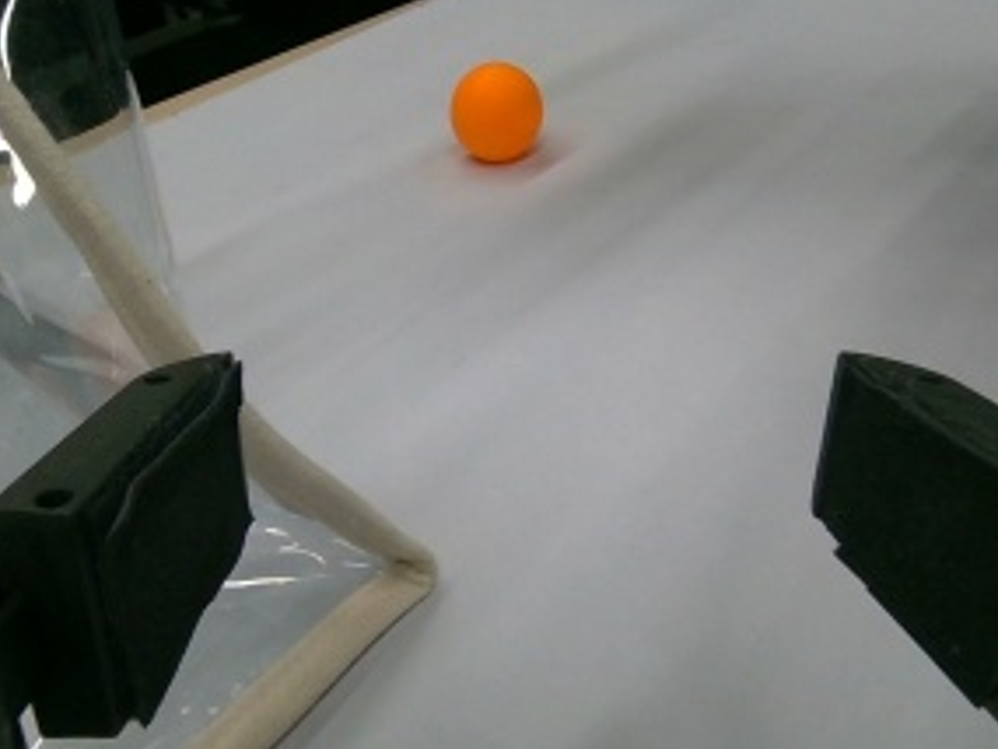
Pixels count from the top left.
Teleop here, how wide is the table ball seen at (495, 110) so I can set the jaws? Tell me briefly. Just about 4.0 cm.
